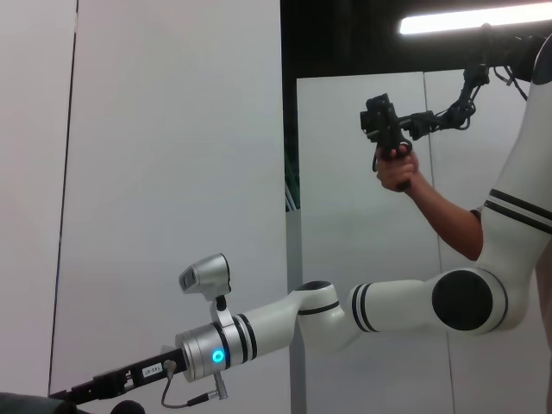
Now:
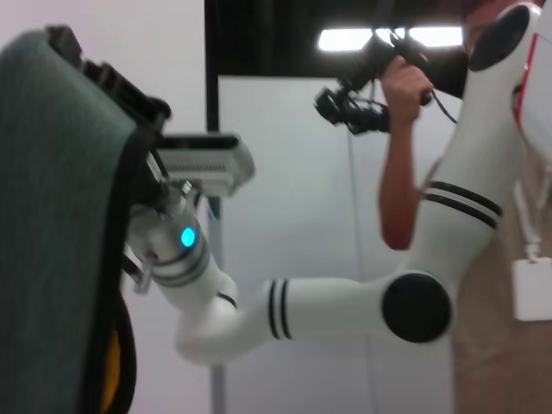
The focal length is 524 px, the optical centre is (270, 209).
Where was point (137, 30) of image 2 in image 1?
[219, 45]
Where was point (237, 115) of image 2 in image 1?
[314, 114]
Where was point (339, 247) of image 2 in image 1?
[419, 243]
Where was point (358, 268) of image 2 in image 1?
[439, 264]
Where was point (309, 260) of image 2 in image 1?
[388, 256]
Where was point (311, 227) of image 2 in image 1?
[390, 223]
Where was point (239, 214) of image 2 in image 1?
[318, 211]
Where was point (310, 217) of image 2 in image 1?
[388, 213]
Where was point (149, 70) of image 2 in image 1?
[231, 82]
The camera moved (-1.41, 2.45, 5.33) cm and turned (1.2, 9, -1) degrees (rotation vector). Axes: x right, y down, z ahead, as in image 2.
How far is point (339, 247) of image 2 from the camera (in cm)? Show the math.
In image 1: (419, 243)
Lens distortion: small
With the camera's turn undone = (419, 243) rotated by (-1.2, -9, 1) degrees = (333, 255)
Parallax in y = 255 - 247 = 8 px, too small to triangulate
Estimated depth ≈ 151.2 cm
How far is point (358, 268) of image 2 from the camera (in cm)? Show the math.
In image 1: (439, 264)
Lens distortion: small
With the camera's turn undone = (439, 264) rotated by (-1.2, -9, 1) degrees = (351, 275)
Parallax in x = 351 - 358 = -7 px, too small to triangulate
Estimated depth ≈ 150.5 cm
